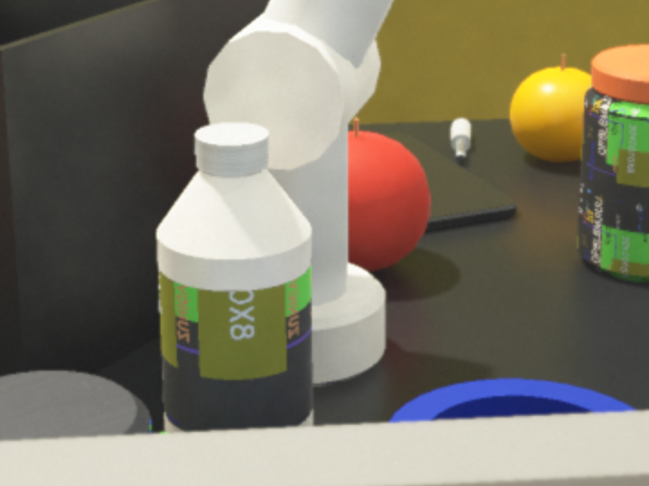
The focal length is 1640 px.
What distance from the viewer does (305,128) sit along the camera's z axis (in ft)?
2.359

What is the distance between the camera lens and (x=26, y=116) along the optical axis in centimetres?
70.0

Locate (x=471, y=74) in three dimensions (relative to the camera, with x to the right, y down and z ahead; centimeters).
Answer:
(11.8, -13.5, 131.8)

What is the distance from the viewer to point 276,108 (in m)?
0.719

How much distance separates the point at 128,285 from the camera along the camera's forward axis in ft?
2.583

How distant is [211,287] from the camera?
26.03 inches

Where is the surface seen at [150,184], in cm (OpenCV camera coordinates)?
(-8.4, -2.8, 78.6)

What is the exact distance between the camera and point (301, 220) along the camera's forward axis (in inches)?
26.81

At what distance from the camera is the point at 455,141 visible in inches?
42.69

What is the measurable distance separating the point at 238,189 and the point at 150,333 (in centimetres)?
17.0

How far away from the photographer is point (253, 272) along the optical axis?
2.163ft
